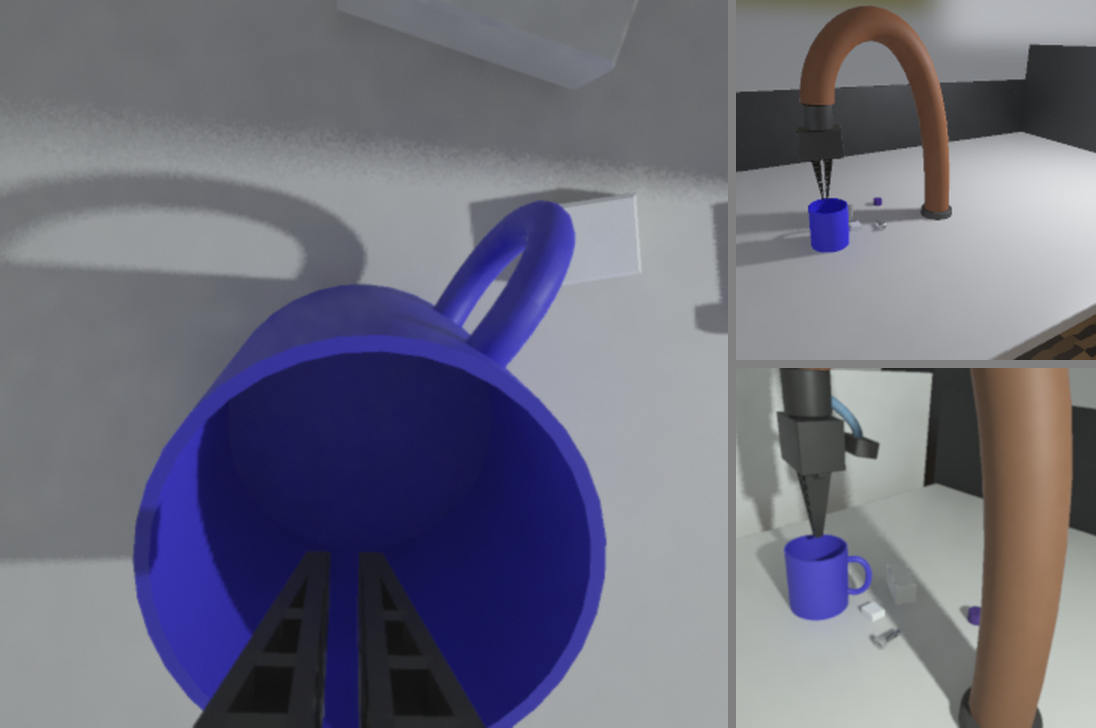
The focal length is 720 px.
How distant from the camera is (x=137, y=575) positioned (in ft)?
0.454

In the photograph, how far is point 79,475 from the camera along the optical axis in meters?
0.238

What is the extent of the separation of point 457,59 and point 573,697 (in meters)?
0.219

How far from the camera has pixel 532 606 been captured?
6.46 inches

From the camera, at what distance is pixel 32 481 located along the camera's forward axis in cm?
23.8

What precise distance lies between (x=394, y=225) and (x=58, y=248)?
10.5cm

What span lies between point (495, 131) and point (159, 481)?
0.486ft

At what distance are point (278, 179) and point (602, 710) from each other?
21.6 cm

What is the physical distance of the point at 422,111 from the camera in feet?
0.717

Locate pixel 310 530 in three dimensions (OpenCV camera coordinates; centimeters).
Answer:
(-1.8, 5.5, 24.0)

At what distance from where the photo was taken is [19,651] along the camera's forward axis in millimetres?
250

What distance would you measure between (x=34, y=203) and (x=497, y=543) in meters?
0.170

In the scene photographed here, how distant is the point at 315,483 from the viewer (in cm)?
23.7

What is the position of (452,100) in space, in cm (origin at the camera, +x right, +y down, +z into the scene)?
(2.7, -7.9, 21.8)

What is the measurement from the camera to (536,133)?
22.1 cm

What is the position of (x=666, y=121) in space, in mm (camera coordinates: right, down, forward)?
(92, -73, 221)

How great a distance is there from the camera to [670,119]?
22.1cm
